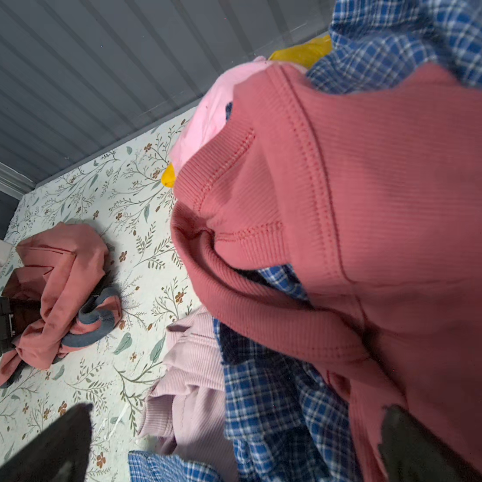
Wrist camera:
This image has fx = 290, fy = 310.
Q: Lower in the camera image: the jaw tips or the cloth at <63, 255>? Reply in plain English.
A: In the camera image, the jaw tips appear lower than the cloth at <63, 255>.
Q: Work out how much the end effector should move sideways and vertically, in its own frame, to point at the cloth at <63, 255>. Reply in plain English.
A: Move 23.9 cm left and 9.6 cm down.
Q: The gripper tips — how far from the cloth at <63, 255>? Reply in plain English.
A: It measures 39.8 cm.
